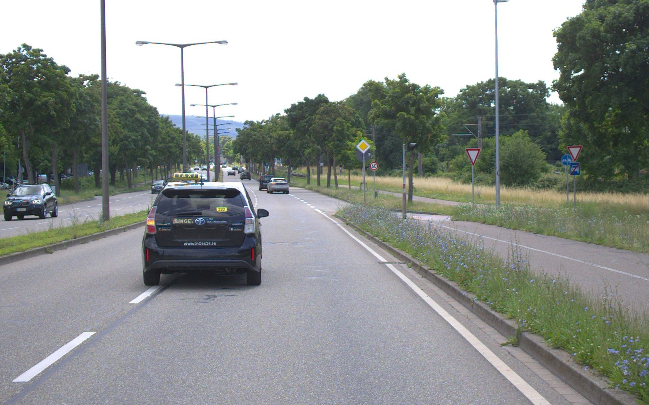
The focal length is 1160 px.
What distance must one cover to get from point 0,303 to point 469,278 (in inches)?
240

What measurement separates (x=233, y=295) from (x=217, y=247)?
694mm

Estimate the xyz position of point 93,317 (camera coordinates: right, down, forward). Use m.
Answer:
(-2.60, 1.34, 13.12)

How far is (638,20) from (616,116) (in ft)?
18.6

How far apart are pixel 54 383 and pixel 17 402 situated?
730 millimetres

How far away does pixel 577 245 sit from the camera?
24.1 meters

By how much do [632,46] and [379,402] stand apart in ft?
142

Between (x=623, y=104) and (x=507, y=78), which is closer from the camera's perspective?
(x=507, y=78)

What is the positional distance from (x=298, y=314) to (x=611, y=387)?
19.5 ft

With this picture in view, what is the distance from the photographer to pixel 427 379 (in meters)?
9.08

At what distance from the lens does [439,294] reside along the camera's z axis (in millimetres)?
16069

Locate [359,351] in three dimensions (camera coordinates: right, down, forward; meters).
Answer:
(0.34, 1.40, 10.63)

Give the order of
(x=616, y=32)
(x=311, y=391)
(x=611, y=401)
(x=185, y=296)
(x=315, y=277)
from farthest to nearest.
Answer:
(x=616, y=32)
(x=315, y=277)
(x=185, y=296)
(x=311, y=391)
(x=611, y=401)

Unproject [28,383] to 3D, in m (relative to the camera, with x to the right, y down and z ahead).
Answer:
(-2.25, 1.41, 8.88)

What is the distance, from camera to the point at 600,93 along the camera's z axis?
51949mm

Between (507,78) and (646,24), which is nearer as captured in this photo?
(507,78)

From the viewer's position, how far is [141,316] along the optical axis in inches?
526

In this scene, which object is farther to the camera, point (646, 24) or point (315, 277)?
point (646, 24)

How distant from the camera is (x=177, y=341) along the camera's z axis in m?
11.2

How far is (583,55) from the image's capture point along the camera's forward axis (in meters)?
48.8

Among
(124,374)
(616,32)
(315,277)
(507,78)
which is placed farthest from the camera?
(616,32)

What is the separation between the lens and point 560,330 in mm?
9922

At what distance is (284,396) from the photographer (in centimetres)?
838
